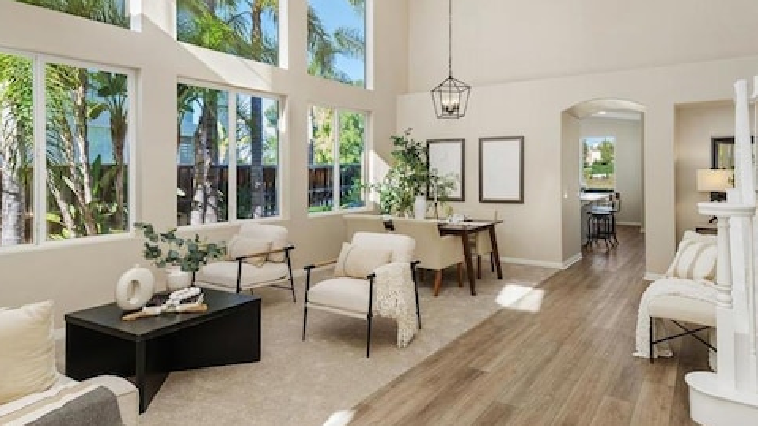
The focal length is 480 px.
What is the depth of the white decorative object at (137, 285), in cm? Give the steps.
Edge pixels: (135, 266), (134, 310)
Actual size ≈ 29.4 cm
Size in the image = sqrt((135 - 134)^2 + (310 - 266)^2) = 44 px
Distance from the camera = focal length * actual size / size in the image = 480 * 29.4 / 44 = 320.7 cm
